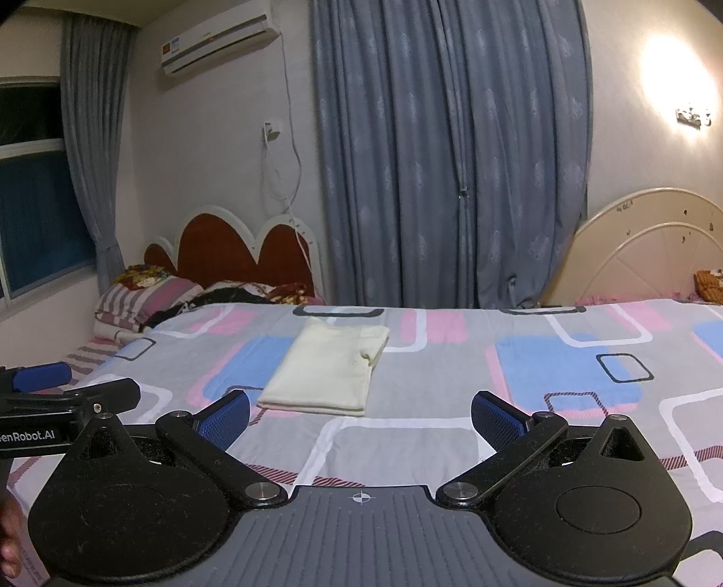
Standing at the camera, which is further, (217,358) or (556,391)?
(217,358)

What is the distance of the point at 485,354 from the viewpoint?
2.148 ft

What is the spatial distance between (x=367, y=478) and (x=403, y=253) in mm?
1393

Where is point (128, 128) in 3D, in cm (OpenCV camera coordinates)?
(-180.7, -144.2, 185.5)

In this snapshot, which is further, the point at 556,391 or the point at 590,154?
the point at 590,154

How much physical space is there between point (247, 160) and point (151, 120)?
101.8 cm

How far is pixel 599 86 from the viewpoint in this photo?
112.1 centimetres

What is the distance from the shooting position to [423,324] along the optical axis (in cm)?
81.8

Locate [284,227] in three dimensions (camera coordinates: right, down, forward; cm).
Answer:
(-43.3, -49.0, 182.6)

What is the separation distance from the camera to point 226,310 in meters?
0.96

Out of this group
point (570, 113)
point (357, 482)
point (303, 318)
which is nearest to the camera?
point (357, 482)

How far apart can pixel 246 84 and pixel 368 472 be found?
2.15 m

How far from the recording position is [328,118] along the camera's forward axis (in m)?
1.53

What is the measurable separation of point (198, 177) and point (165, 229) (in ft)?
1.54

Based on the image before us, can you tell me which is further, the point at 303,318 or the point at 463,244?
the point at 463,244

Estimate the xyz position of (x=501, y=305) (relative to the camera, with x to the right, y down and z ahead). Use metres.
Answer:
(0.715, -0.040, 1.604)

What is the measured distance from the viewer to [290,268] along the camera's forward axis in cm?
187.4

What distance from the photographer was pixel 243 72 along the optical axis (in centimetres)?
160.7

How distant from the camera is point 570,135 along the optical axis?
3.957 feet

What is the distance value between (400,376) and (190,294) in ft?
4.98

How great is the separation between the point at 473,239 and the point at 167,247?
1969mm

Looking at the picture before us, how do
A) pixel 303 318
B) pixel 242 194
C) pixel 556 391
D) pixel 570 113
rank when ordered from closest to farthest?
1. pixel 556 391
2. pixel 303 318
3. pixel 570 113
4. pixel 242 194

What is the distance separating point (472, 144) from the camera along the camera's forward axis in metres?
1.44
